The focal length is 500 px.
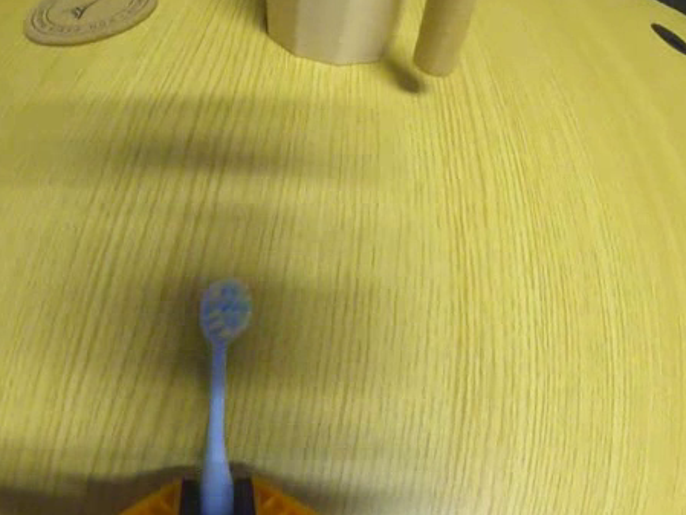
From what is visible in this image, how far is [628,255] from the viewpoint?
0.687 ft

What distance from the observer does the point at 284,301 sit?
0.17 m

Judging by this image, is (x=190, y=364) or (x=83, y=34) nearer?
(x=190, y=364)

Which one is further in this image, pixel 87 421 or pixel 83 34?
pixel 83 34

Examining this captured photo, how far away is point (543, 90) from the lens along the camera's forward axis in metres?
0.26

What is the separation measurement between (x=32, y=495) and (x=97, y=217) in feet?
0.41

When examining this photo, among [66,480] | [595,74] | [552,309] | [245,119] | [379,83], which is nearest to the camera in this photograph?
[66,480]

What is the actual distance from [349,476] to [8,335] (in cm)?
13.4

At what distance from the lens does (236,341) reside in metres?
0.16

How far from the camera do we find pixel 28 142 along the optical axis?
0.616ft

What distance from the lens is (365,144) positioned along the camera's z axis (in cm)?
21.2

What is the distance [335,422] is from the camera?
153 mm

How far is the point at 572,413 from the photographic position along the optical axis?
168 mm

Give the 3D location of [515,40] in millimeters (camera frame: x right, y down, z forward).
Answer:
(124, -159, 283)

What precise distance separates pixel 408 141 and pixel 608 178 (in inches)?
4.55

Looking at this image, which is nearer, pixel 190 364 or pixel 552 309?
pixel 190 364

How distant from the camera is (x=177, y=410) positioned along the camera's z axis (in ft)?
0.48

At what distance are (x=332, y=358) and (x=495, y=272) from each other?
78 mm

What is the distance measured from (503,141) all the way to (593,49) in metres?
0.17

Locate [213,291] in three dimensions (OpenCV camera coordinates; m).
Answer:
(-0.045, 0.013, 0.165)

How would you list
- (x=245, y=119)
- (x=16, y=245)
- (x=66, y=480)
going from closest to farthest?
1. (x=66, y=480)
2. (x=16, y=245)
3. (x=245, y=119)

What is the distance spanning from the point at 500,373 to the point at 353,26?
185 millimetres

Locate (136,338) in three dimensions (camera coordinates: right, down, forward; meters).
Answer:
(-0.070, 0.032, 0.155)
